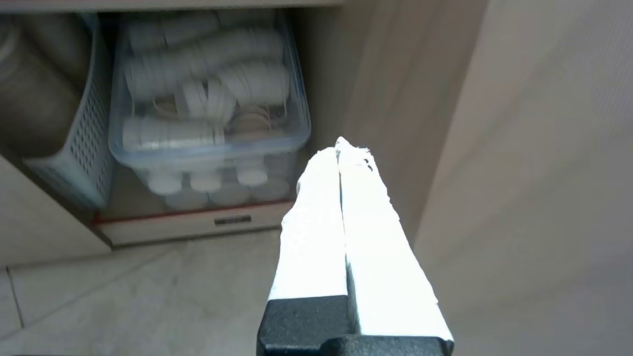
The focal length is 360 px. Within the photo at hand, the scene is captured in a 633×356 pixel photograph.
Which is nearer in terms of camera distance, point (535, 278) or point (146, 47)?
point (535, 278)

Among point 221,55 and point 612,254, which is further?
point 221,55

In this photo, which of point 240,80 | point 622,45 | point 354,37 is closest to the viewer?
point 622,45

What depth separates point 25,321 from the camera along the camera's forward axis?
61.0 centimetres

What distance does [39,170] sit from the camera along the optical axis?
50.8cm

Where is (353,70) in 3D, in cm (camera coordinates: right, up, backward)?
(3.9, 11.4, -37.9)

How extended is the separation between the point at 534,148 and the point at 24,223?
59.9cm

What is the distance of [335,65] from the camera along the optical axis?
0.431 m

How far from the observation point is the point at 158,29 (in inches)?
24.16

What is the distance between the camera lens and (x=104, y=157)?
2.132 feet

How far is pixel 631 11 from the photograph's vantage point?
0.405 ft

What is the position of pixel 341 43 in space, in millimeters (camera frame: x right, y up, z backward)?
(28, 152, -403)

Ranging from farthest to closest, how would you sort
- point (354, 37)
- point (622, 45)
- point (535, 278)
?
1. point (354, 37)
2. point (535, 278)
3. point (622, 45)

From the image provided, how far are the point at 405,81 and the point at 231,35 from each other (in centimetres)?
42.4

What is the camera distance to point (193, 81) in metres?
0.545

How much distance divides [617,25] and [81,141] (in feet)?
2.151

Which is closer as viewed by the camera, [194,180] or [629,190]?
[629,190]

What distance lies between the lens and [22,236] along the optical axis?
0.510 metres

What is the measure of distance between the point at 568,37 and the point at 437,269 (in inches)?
7.40

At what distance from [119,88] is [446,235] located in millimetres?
542

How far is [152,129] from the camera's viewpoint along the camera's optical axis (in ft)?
1.651

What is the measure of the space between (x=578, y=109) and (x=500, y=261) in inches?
4.01

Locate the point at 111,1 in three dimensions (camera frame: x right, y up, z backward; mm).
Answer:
(-211, 181, -357)
